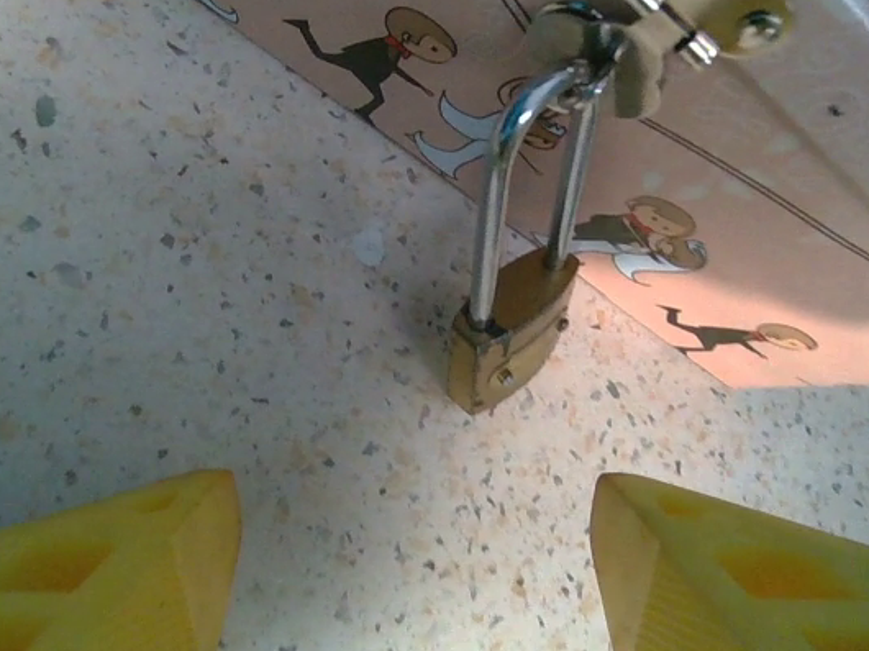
Would a stick that only spans the distance from the camera to the padlock at column 509, row 351 be long enough to touch the hasp at column 651, row 4 from the camera?

Yes.

Which way should I push the hasp at column 651, row 4 to get it farther from the padlock at column 509, row 351: right or left, from the camera's view?

Right.

Were the padlock at column 509, row 351 and the hasp at column 651, row 4 swapped, would the camera then see the padlock at column 509, row 351 to the left or right of the hasp at column 651, row 4?

Right.

If the items were listed from top to bottom as they appear in the image, would the hasp at column 651, row 4 come after the padlock at column 509, row 351?

No.

